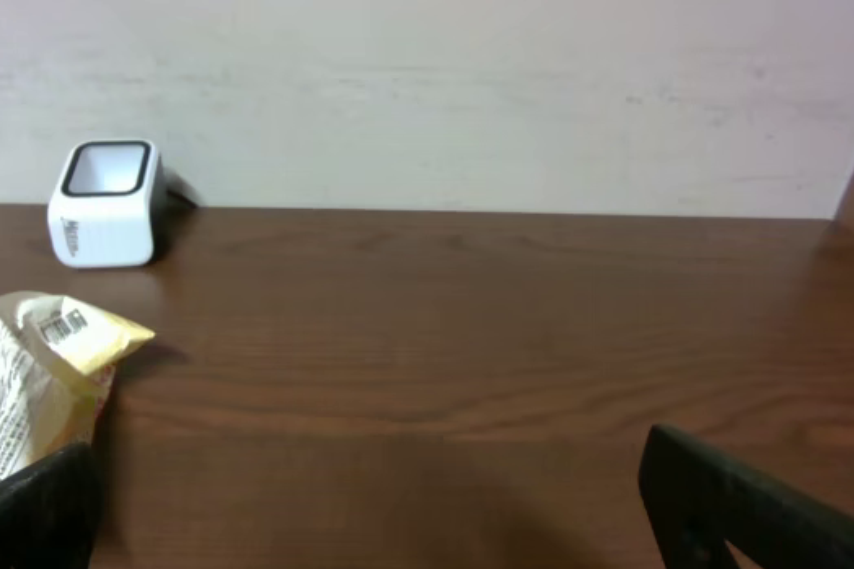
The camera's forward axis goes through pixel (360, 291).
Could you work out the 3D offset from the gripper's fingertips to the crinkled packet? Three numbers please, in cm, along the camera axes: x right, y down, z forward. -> (-15.8, 0.9, 15.6)
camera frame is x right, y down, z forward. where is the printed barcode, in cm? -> (-17.9, 2.1, 31.6)
